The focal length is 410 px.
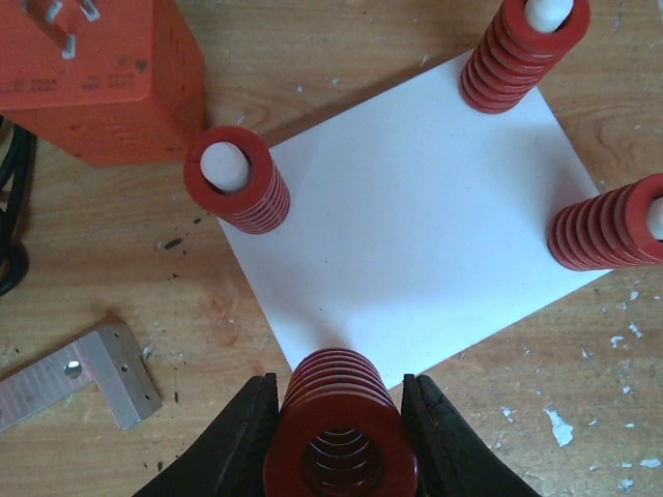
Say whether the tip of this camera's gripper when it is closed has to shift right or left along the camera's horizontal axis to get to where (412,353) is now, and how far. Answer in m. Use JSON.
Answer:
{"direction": "right", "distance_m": 0.032}

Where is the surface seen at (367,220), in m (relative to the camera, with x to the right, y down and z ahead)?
(0.013, -0.015, 0.182)

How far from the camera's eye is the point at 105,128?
158 millimetres

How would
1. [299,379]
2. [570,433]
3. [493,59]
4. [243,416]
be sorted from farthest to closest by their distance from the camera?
[570,433], [493,59], [299,379], [243,416]

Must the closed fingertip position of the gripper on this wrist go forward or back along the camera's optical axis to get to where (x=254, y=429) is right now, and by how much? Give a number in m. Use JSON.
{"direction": "back", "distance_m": 0.026}

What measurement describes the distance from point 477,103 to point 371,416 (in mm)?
151

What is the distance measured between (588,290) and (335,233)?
12.5 centimetres

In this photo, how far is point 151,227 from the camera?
197 millimetres

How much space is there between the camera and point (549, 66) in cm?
15.0

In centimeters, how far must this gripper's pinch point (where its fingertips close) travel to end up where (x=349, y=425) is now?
1.1

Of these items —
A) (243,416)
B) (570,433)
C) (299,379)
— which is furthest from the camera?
(570,433)

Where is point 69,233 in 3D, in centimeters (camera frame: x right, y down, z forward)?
(-13.2, -1.0, 19.7)

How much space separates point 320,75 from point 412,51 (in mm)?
49

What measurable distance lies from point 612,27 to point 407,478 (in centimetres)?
23.9

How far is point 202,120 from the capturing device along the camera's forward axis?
0.196 meters

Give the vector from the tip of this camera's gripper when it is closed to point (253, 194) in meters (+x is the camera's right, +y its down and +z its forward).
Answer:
(-0.028, -0.053, 0.035)

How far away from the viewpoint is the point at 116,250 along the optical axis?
19.6 cm

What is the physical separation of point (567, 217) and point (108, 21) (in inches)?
7.56

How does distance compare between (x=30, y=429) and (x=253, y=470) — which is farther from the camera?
(x=30, y=429)

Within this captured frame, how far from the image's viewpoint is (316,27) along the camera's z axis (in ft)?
0.675

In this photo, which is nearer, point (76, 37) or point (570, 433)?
point (76, 37)

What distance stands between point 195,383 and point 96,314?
0.192 feet

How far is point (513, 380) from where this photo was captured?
0.619 ft

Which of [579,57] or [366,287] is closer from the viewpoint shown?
[366,287]

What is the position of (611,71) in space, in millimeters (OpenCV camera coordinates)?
(139, -92, 202)

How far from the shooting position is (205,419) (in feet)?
0.616

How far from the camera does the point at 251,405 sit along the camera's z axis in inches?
2.95
